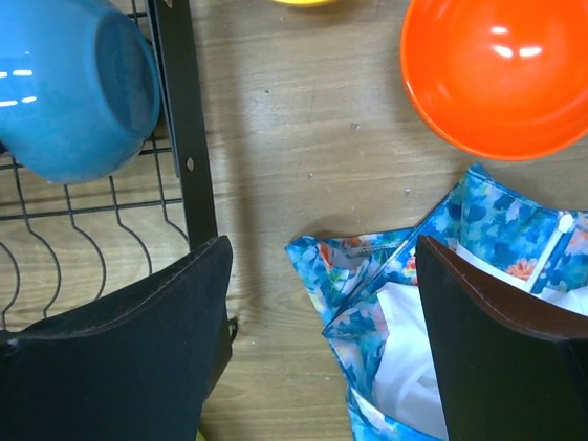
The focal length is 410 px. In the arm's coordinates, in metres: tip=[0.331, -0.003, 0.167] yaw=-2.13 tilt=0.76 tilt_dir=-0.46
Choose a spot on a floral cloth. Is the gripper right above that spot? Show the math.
Floral cloth: at (493, 241)
Spot straight below the gripper: (348, 194)
Error right in the picture ~ 0.091 m
Error up in the picture ~ -0.023 m
Picture right, in the arm's axes = (cos(yaw), sin(yaw)) = (cos(-2.13), sin(-2.13)) = (-0.531, -0.848)
Picture up, in the arm's axes = (-sin(yaw), cos(yaw)) = (0.848, -0.531)
Move = error right * picture right + error up * picture up = 0.091 * (-0.531, -0.848) + (-0.023) * (0.848, -0.531) = (-0.068, -0.065) m
New position = tip + move = (0.331, -0.003) + (-0.068, -0.065) = (0.263, -0.068) m
Length of the move = sqrt((-0.068)**2 + (-0.065)**2) = 0.094 m
Lined up (within 0.02 m)? 0.094 >= 0.02, so no
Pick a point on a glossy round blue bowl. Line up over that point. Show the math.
Glossy round blue bowl: at (72, 74)
Spot straight below the gripper: (348, 194)
Error right in the picture ~ -0.124 m
Error up in the picture ~ 0.071 m
Picture right, in the arm's axes = (cos(yaw), sin(yaw)) = (cos(-2.13), sin(-2.13)) = (-0.531, -0.848)
Picture up, in the arm's axes = (-sin(yaw), cos(yaw)) = (0.848, -0.531)
Move = error right * picture right + error up * picture up = -0.124 * (-0.531, -0.848) + 0.071 * (0.848, -0.531) = (0.126, 0.067) m
New position = tip + move = (0.331, -0.003) + (0.126, 0.067) = (0.457, 0.064) m
Length of the move = sqrt(0.126**2 + 0.067**2) = 0.143 m
Lined up before the move (within 0.02 m)? 0.143 >= 0.02, so no
